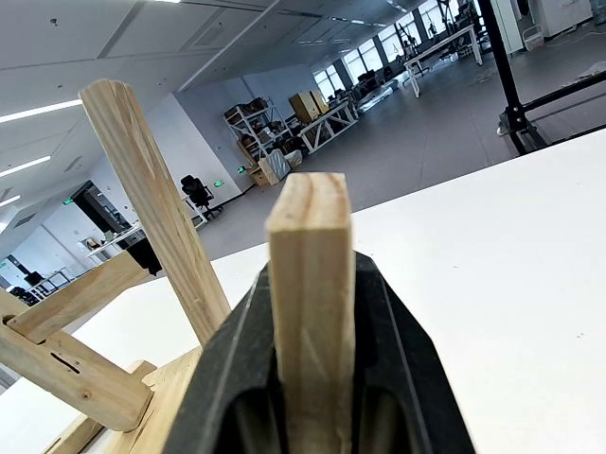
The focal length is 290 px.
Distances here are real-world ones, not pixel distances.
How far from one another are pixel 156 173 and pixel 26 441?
1.558 feet

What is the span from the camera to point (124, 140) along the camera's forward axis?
0.17 meters

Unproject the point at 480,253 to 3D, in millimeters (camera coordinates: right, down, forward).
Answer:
(134, 10, 230)

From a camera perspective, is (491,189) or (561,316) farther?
(491,189)

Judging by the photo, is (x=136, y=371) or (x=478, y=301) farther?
(x=136, y=371)

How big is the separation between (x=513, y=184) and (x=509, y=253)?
0.10m

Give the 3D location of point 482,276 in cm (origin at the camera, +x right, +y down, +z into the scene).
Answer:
(12.4, 2.6, 21.1)

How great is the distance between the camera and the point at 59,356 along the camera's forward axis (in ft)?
0.73

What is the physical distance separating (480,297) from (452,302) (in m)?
0.02

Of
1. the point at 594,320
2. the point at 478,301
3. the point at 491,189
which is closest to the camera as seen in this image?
the point at 594,320

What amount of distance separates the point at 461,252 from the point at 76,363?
0.33 metres

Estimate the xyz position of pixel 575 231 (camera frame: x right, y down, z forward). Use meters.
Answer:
(0.183, -0.007, 0.200)

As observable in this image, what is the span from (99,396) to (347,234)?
0.940 ft

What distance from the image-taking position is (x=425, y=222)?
0.30m

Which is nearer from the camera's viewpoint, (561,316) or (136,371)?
(561,316)

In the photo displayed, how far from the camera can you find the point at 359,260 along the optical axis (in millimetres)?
81

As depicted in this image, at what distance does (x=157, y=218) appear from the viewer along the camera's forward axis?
0.18 metres

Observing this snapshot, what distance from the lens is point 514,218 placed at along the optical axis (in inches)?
9.54

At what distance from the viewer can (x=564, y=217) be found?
215mm

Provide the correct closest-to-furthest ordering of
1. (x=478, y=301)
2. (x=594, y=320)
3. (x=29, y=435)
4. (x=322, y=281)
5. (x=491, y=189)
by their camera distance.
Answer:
(x=322, y=281), (x=594, y=320), (x=478, y=301), (x=491, y=189), (x=29, y=435)

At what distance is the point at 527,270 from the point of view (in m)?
0.20

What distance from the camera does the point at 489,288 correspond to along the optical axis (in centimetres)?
20.0

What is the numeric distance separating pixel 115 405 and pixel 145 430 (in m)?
0.04
